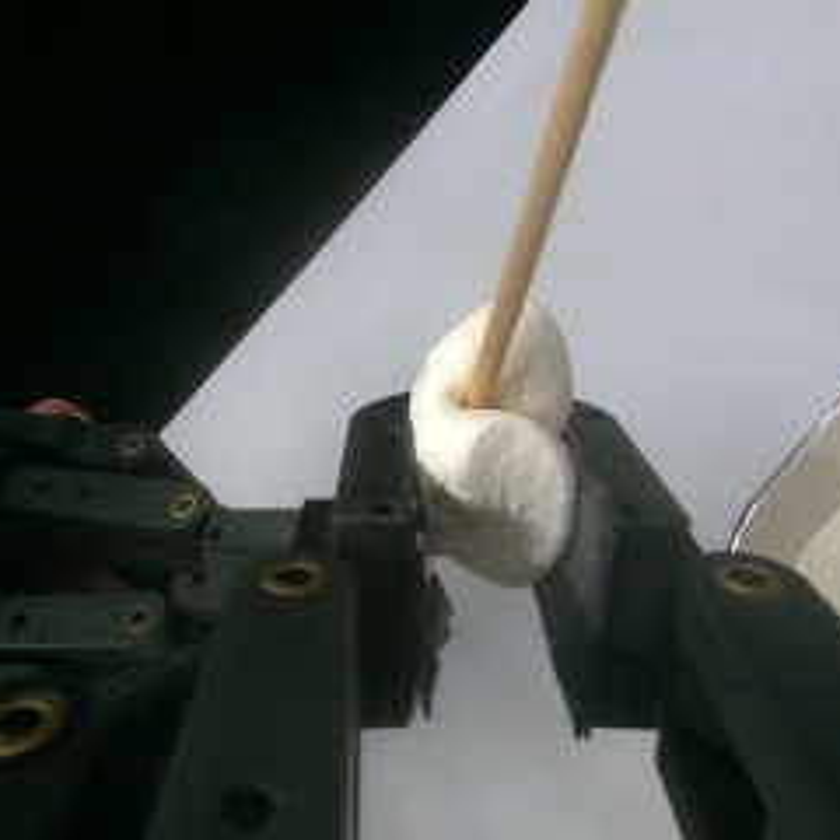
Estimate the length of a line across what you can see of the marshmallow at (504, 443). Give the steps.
Physical size ≈ 1.7 cm
Endpoints: (416, 449), (559, 440)
Apparent size = √((559 - 416)² + (449 - 440)²) = 143 px
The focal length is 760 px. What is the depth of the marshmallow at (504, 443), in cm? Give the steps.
Distance = focal length · physical size / apparent size = 760 · 1.7 / 143 = 9.0 cm
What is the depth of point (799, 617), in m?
0.066
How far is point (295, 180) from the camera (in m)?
0.913
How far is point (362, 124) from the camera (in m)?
0.904
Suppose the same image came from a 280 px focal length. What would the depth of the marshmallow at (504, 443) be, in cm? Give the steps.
Distance = focal length · physical size / apparent size = 280 · 1.7 / 143 = 3.3 cm
